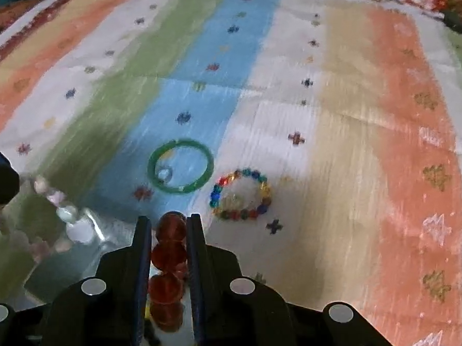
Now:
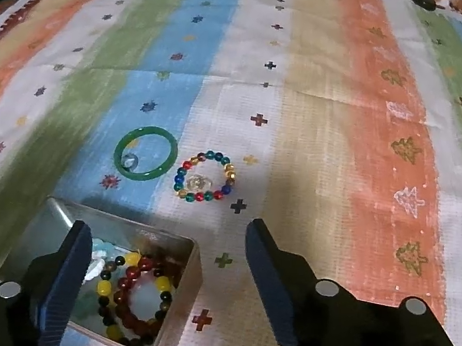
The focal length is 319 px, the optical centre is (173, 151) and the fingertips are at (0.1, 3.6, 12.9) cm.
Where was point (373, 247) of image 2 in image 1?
[402, 273]
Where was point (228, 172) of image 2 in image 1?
[264, 191]
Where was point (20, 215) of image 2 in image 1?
[46, 221]
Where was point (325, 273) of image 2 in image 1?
[355, 297]
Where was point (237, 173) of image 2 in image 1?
[273, 193]
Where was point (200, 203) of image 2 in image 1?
[235, 221]
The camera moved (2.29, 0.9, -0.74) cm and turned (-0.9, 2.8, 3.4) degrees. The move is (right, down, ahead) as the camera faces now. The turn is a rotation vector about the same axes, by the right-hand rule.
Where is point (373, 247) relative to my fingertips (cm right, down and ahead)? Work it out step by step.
Same point in image 1: (402, 273)
Lens distortion: too large to triangulate
Depth by eye ≈ 24.7 cm
Right of the camera ≈ 18.9 cm
Down from the camera ≈ 9.1 cm
Offset = (right, down, depth) - fingertips = (18.9, 9.1, 24.7) - (0.1, 3.6, 12.9) = (18.8, 5.5, 11.8) cm
Is that point where the fingertips would close? no
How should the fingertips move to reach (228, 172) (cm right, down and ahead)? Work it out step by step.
Same point in image 1: (264, 191)
Lens distortion: too large to triangulate
Depth by eye ≈ 32.4 cm
Right of the camera = (x - centre x) * depth / focal length = (228 - 173) * 32.4 / 319 = 5.6 cm
Down from the camera = (y - centre y) * depth / focal length = (172 - 151) * 32.4 / 319 = 2.1 cm
Offset = (right, down, depth) - fingertips = (5.6, 2.1, 32.4) - (0.1, 3.6, 12.9) = (5.5, -1.5, 19.5) cm
Is that point where the fingertips would close? no
